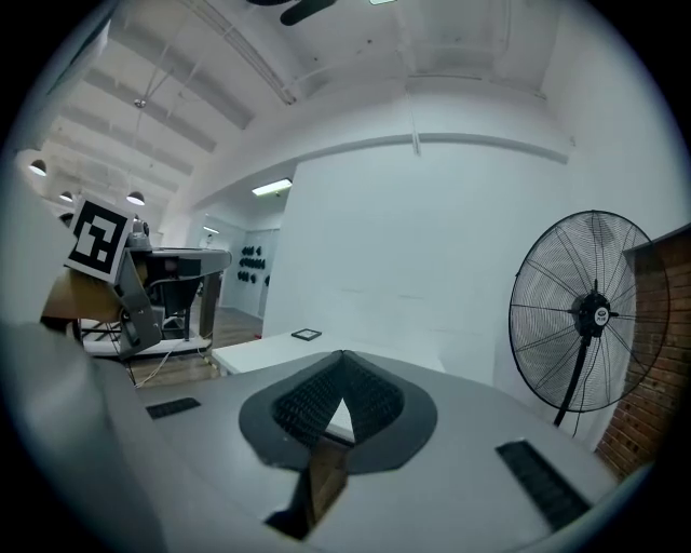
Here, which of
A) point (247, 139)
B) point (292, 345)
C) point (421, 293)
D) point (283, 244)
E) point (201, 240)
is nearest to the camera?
point (292, 345)

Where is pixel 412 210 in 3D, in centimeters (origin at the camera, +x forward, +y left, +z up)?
(89.6, -40.7, 37.2)

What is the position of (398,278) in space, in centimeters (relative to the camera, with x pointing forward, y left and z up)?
(86.4, -29.6, -3.1)

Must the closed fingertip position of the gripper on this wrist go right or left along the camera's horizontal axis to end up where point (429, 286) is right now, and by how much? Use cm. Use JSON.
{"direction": "right", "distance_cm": 44.9}

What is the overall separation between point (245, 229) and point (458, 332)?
5.552m

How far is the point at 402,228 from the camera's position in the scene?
2.963 feet

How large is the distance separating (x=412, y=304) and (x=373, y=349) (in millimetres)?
317

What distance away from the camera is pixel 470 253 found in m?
0.735

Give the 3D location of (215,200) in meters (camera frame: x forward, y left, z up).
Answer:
(2.394, 2.387, 1.330)

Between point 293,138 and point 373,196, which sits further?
point 293,138

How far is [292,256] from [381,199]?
29.57 inches

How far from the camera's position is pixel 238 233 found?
14.407ft

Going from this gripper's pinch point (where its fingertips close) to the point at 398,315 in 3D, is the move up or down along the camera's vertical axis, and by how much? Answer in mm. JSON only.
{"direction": "down", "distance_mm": 179}

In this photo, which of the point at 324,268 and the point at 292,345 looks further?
the point at 324,268

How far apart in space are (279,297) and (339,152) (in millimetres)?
1294

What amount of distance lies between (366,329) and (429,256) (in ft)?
1.743

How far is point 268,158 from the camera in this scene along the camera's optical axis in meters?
1.580

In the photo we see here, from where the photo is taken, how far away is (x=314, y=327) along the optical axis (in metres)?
1.004

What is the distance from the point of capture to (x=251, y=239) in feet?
14.143

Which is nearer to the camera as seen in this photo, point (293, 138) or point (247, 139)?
point (293, 138)

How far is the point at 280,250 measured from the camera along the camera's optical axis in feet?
4.086

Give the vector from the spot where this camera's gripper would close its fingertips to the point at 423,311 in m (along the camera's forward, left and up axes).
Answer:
(0.676, -0.416, -0.150)

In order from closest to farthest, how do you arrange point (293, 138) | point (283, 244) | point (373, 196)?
1. point (373, 196)
2. point (283, 244)
3. point (293, 138)

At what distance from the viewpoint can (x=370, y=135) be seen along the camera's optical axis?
3.473 ft

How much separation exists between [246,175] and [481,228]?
95.92 inches

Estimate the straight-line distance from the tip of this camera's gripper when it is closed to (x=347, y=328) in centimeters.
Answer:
86.2

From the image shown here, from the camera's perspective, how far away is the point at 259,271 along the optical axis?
3937 millimetres
